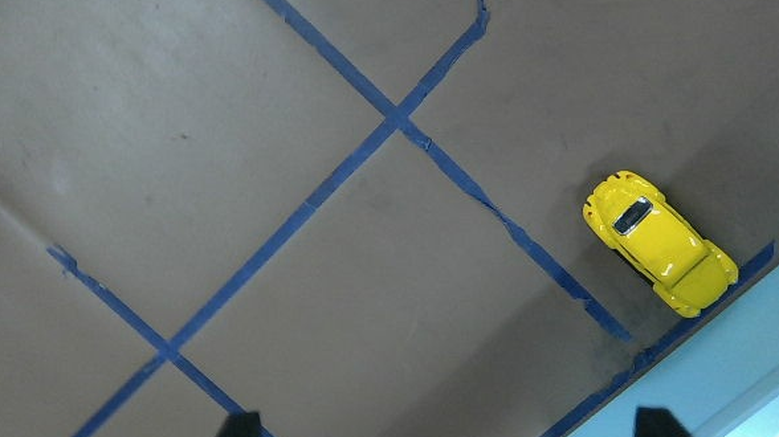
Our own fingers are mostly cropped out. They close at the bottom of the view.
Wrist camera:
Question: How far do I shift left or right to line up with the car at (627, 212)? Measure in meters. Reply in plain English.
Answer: Seen from the wrist camera, the car at (627, 212) is offset from the fingertips by 0.127 m right.

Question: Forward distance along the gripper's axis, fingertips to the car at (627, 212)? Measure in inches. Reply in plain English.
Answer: The forward offset of the car at (627, 212) from the gripper's fingertips along the tool axis is 8.6 in.

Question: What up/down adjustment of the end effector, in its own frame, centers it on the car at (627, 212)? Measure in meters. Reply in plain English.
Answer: The TCP, moving up or down in the gripper's frame to center on the car at (627, 212), needs to go 0.032 m up.

